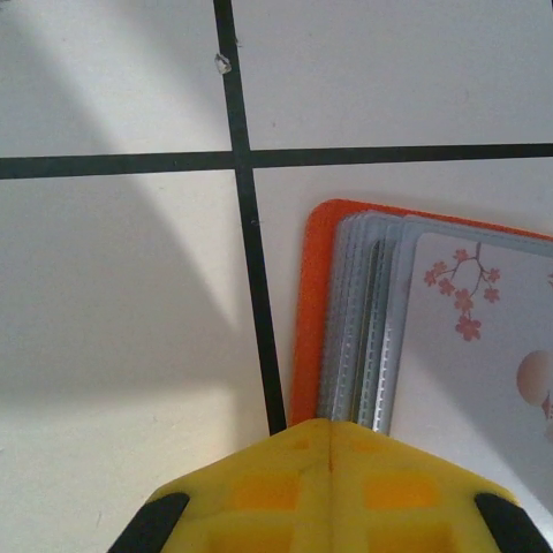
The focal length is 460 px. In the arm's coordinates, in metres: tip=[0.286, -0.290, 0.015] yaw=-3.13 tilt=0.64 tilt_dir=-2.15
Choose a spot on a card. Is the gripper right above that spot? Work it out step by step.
Card: pixel (500, 392)
Going straight down, the gripper lands at: (309, 433)
Error right in the picture ≈ 0.042 m
Error up in the picture ≈ 0.009 m
Picture right, in the arm's axes = (cos(yaw), sin(yaw)) = (cos(-3.13), sin(-3.13)) = (-1.000, -0.012)
Picture up, in the arm's axes = (-sin(yaw), cos(yaw)) = (0.012, -1.000)
Move = error right * picture right + error up * picture up = 0.042 * (-1.000, -0.012) + 0.009 * (0.012, -1.000) = (-0.042, -0.010) m
New position = tip + move = (0.286, -0.290) + (-0.042, -0.010) = (0.244, -0.300) m
Distance to move = sqrt((-0.042)^2 + (-0.010)^2) = 0.043 m
Lined up (within 0.02 m)? 0.043 >= 0.02, so no
